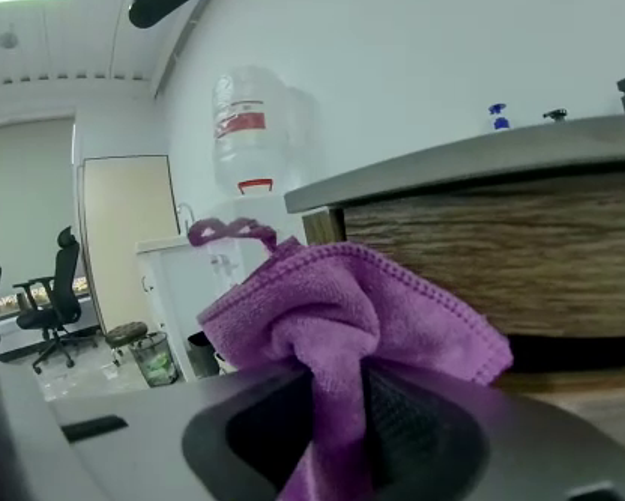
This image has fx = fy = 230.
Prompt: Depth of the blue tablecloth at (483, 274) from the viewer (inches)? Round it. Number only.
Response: No blue tablecloth visible.

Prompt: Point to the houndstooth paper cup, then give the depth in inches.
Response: No houndstooth paper cup in this image.

Prompt: I wonder if the spot at pixel (502, 252) is further away from the camera than the cloth at (341, 310). Yes or no?
Response: No.

